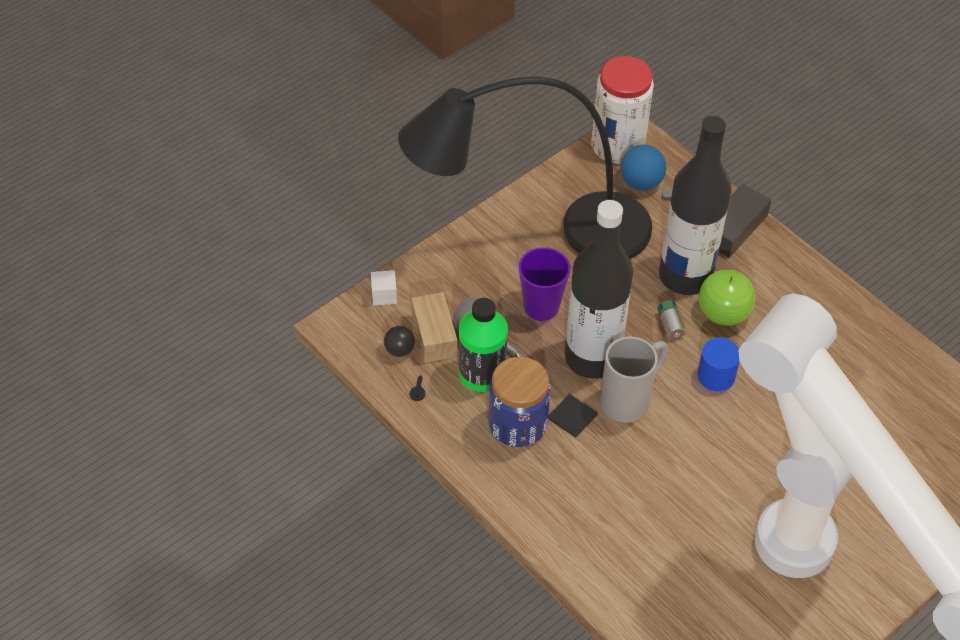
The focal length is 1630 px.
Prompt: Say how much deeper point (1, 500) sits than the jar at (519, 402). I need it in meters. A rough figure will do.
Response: around 1.1 meters

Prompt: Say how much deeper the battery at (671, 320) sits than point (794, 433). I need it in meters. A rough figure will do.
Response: around 0.4 meters

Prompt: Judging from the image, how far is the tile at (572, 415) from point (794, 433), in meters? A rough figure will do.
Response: around 0.4 meters

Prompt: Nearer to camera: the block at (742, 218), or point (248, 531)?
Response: the block at (742, 218)

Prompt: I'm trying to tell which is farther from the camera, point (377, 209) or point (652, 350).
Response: point (377, 209)

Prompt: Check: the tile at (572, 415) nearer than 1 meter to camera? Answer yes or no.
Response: no

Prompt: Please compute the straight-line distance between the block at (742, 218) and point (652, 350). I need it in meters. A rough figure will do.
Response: around 0.3 meters

